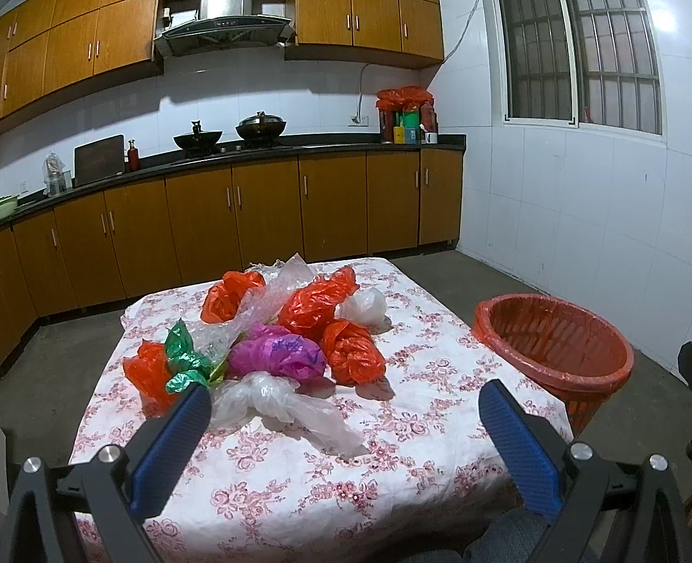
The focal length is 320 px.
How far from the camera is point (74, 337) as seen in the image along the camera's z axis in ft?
4.330

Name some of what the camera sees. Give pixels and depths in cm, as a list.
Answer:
- floral tablecloth (295, 482): 23.6 cm
- red lined basket (554, 346): 53.6 cm

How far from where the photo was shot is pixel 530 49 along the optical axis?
1.422 metres

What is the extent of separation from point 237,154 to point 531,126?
166.5 cm

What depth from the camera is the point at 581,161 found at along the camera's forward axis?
4.008 ft

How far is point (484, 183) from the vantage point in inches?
76.11

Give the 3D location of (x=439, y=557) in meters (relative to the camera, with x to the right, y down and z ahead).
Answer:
(0.099, 0.290, 0.236)

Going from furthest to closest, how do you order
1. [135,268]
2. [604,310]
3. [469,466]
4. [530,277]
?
[530,277] → [135,268] → [604,310] → [469,466]

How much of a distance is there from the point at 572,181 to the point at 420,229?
3.577 ft

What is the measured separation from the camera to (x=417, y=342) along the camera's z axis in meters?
0.431

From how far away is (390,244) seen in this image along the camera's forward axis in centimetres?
212.1

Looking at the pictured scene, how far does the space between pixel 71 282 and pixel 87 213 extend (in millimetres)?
434

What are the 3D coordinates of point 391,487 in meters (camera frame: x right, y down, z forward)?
(0.039, 0.173, 0.230)

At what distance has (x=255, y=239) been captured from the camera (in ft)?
5.867

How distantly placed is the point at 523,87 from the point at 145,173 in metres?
2.339

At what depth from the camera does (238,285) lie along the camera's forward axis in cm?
40.7

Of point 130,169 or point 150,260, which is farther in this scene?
point 130,169
